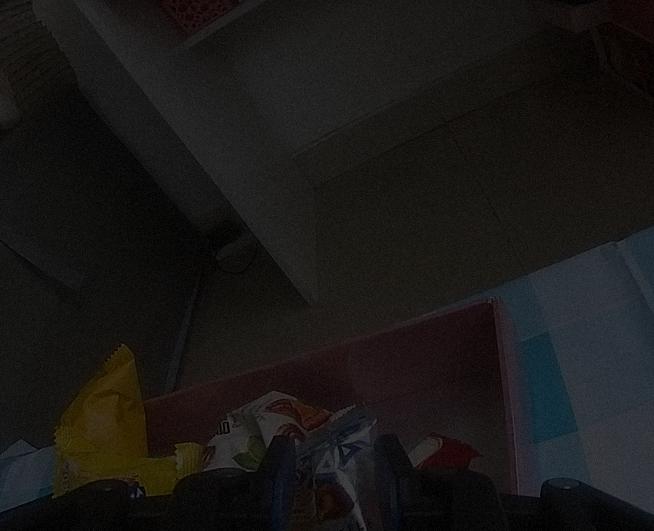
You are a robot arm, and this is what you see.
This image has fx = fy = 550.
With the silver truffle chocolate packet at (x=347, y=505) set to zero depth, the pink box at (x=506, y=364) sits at 3 cm.
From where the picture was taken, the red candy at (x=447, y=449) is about 18 cm away.
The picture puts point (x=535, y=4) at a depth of 98 cm.
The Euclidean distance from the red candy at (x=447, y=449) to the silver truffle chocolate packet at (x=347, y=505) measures 4 cm.
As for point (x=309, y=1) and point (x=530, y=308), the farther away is point (x=309, y=1).
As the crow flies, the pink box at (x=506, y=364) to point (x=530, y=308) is 9 cm.
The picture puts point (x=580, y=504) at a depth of 8 cm.
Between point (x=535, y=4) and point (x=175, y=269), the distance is 90 cm.
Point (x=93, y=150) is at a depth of 95 cm.
